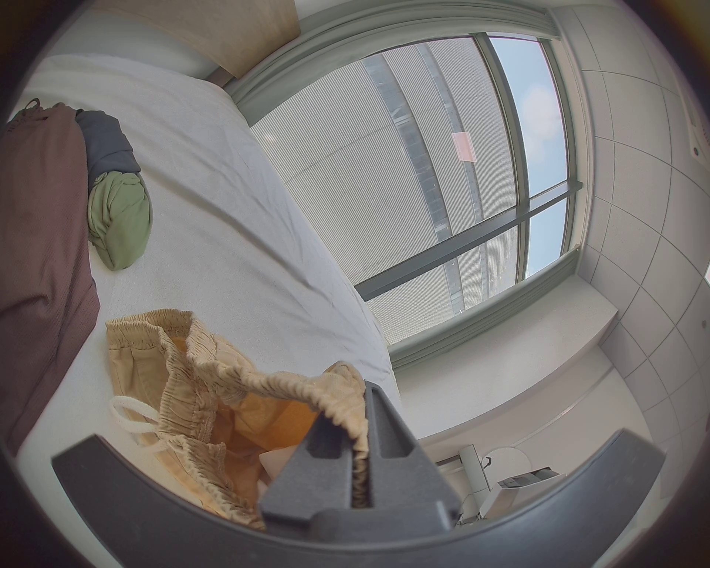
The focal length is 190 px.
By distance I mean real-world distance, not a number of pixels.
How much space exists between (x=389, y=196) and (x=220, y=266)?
113.8 centimetres

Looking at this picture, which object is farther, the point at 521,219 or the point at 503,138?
the point at 521,219

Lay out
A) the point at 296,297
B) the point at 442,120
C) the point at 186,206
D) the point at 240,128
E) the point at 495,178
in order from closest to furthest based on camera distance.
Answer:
1. the point at 186,206
2. the point at 296,297
3. the point at 240,128
4. the point at 442,120
5. the point at 495,178

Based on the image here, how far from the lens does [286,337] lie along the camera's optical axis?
1.352ft

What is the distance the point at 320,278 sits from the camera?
800 mm

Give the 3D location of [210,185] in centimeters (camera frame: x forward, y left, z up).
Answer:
(35.1, 33.8, 23.2)

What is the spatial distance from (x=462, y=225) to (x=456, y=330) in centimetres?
100.0

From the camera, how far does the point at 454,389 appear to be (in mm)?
1624

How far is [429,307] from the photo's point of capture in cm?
168.2

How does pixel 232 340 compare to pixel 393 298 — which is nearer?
pixel 232 340

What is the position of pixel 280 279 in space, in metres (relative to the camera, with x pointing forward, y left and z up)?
(0.496, 0.201, 0.012)

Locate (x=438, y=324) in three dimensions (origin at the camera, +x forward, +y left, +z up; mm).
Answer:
(1777, -828, -395)

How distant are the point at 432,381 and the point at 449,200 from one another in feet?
5.58

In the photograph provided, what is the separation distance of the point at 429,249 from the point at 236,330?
4.770ft

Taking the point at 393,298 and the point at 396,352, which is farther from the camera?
the point at 396,352

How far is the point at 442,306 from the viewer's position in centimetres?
170.0

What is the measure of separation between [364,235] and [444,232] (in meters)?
0.65

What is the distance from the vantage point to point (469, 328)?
1735 millimetres

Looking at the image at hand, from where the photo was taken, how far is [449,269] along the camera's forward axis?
147.6 cm

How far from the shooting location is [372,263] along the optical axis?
4.804ft

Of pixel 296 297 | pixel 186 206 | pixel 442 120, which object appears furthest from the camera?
pixel 442 120

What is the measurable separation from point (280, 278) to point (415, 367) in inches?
75.04

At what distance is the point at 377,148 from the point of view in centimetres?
100.1
